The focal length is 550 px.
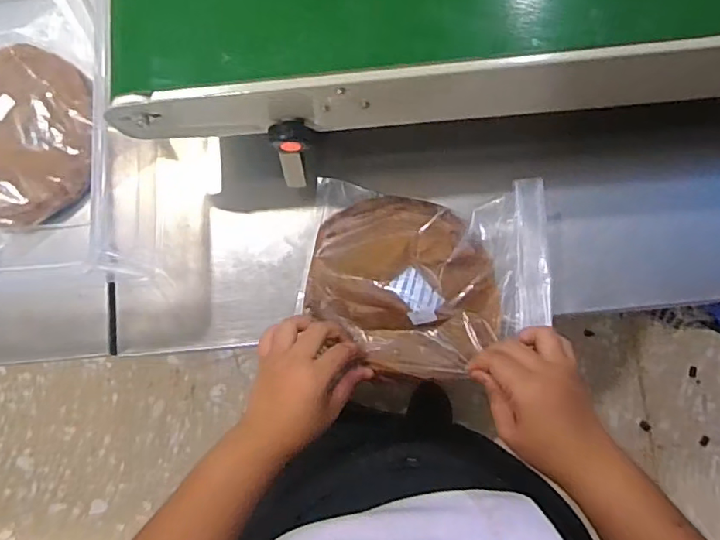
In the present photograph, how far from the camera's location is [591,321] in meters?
1.259

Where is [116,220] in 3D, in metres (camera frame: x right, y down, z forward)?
(-0.242, -0.049, 0.551)

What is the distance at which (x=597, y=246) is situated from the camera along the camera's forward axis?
51.9 centimetres

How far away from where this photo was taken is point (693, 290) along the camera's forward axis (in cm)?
51.6

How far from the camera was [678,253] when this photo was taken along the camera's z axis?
521 mm

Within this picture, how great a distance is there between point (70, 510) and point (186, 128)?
1167mm

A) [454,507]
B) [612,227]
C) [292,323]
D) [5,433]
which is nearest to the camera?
[454,507]

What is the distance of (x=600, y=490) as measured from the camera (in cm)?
37.8

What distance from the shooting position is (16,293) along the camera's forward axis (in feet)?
1.818

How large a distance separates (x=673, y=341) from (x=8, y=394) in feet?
4.982

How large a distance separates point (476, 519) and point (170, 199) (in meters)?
0.405

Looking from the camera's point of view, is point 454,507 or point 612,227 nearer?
point 454,507

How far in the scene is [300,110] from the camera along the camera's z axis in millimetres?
457

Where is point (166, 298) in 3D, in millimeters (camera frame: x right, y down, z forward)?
(-189, 27, 538)

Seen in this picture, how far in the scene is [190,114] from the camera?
17.30 inches

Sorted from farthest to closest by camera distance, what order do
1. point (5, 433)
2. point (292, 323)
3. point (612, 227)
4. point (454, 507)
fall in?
1. point (5, 433)
2. point (612, 227)
3. point (292, 323)
4. point (454, 507)

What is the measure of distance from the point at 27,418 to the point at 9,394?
0.228 ft

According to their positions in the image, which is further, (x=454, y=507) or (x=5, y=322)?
(x=5, y=322)

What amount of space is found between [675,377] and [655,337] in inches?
3.79

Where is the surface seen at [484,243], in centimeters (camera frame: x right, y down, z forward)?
(11.4, -2.5, 50.8)

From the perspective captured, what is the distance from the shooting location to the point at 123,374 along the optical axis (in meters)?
1.287

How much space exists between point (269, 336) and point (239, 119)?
0.598ft
